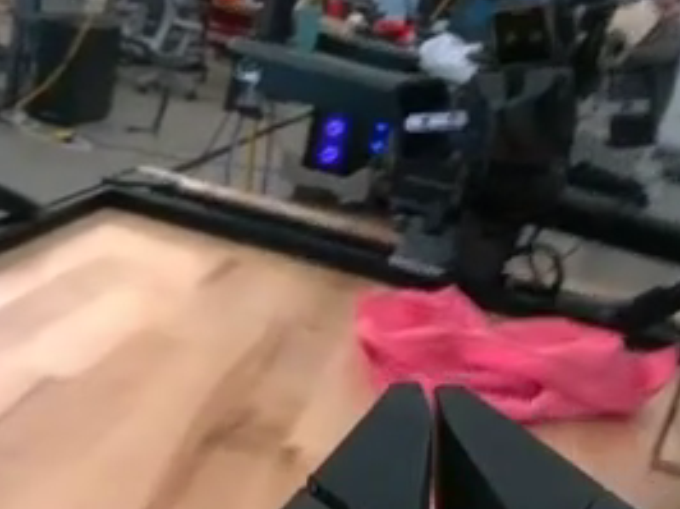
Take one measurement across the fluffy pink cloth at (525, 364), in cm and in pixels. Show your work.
Physical size: about 21.8 cm
Edge pixels: (357, 321), (649, 397)
Size in the image = sqrt((649 - 357)^2 + (397 - 321)^2) = 302 px
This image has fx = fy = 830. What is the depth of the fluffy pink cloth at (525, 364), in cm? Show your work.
Distance from the camera = focal length * physical size / size in the image = 830 * 21.8 / 302 = 59.9 cm
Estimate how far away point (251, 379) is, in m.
0.512
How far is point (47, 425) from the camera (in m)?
0.409
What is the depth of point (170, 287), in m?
0.627
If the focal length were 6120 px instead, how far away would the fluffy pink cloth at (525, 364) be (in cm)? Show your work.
Distance from the camera = focal length * physical size / size in the image = 6120 * 21.8 / 302 = 441.8 cm
